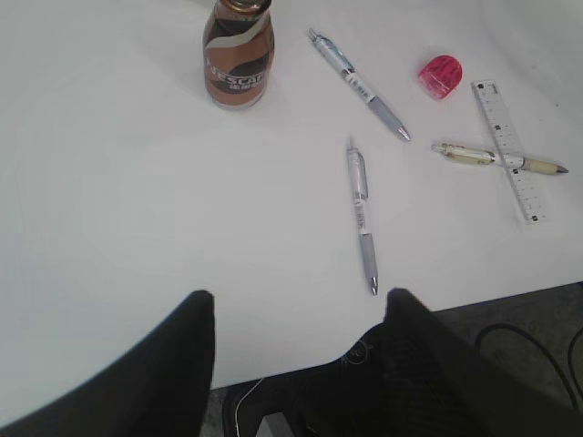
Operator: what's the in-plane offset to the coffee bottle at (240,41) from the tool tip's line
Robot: Left by 1.6 inches, up by 2.6 inches.
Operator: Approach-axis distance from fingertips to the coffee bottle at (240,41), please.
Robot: Roughly 9.5 inches.
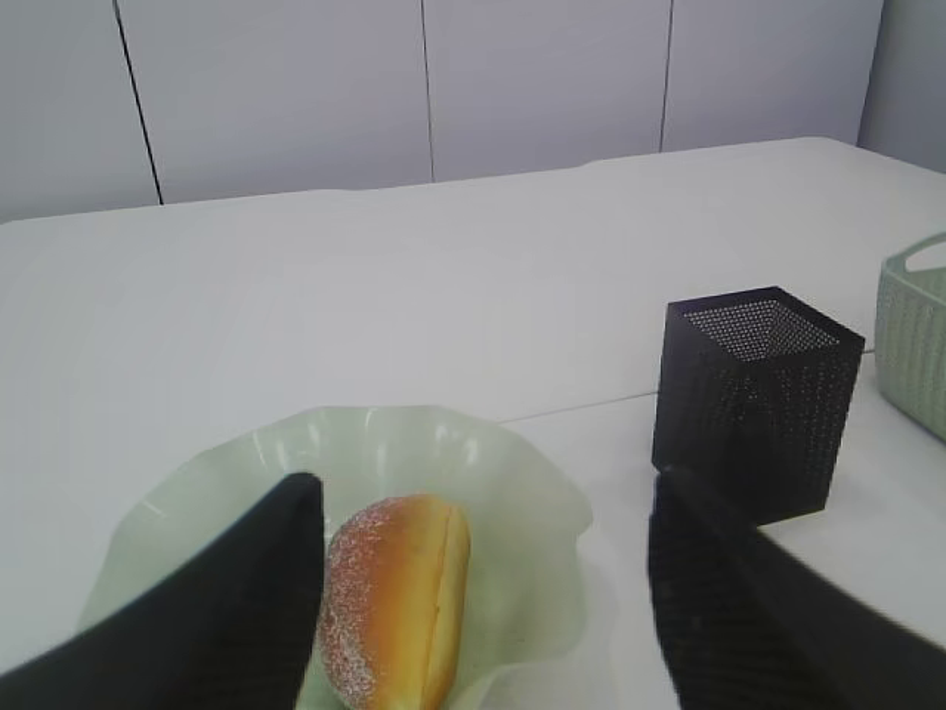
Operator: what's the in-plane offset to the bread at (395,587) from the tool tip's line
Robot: Left by 1.4 inches, down by 5.1 inches.
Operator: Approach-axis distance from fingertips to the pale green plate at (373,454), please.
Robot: Roughly 10.5 inches.
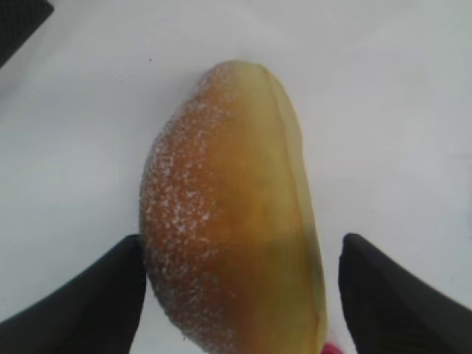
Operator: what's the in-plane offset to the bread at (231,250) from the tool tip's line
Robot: Left by 0.1 inches, up by 0.5 inches.
